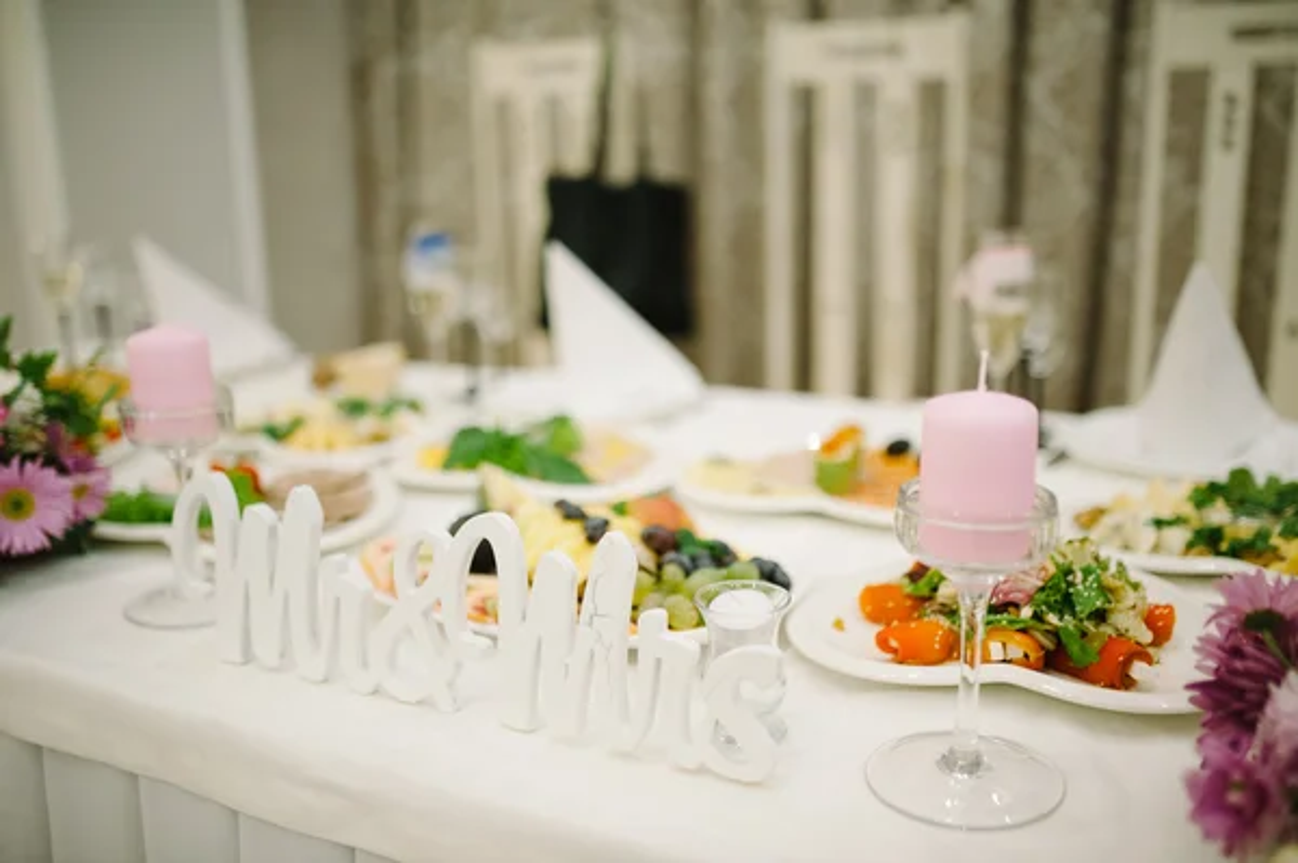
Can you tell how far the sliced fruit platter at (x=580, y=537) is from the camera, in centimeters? About 135.0 cm
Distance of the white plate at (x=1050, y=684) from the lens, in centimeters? About 119.9 cm
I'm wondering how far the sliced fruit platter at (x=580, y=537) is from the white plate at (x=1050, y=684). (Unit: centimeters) About 36.3 cm
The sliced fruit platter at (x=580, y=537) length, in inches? About 12.2 in
